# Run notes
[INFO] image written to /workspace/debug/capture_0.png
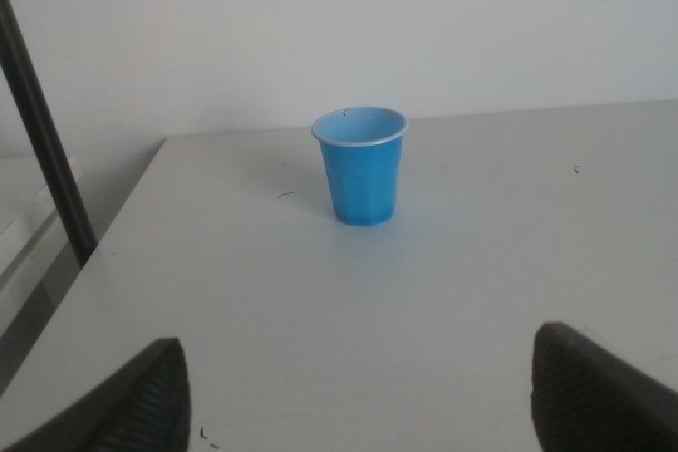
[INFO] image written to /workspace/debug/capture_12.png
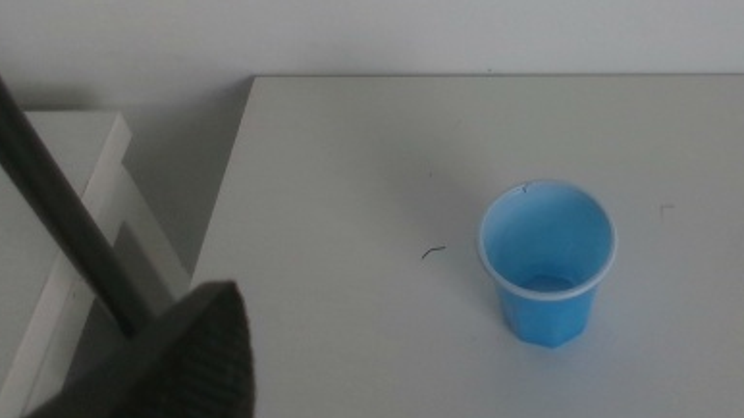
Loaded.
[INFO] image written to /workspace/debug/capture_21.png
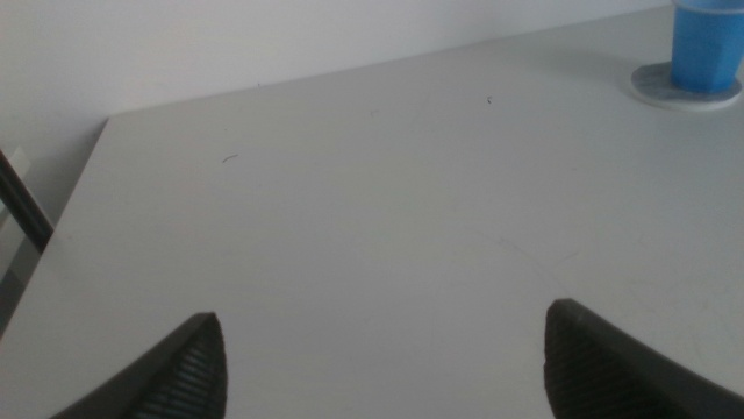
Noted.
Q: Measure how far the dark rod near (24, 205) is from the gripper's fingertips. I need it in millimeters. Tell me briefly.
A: The dark rod near (24, 205) is 400 millimeters away.
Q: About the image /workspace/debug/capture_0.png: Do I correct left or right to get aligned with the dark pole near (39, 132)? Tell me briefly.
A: It's left for the dark pole near (39, 132).
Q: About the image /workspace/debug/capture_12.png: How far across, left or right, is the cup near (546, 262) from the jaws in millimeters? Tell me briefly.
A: About 27 millimeters right.
